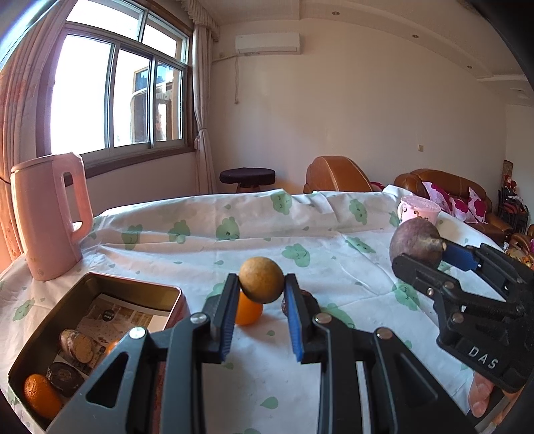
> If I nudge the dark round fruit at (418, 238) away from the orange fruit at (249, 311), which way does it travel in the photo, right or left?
right
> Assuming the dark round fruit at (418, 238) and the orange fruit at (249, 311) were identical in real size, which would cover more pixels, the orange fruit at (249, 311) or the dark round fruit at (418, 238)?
the dark round fruit
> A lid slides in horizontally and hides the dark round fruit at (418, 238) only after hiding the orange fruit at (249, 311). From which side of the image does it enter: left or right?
left
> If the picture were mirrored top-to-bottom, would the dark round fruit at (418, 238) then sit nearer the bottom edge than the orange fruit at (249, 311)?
yes
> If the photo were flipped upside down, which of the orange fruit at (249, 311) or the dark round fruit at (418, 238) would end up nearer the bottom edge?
the dark round fruit
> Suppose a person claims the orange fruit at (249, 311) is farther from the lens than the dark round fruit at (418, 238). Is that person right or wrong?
right
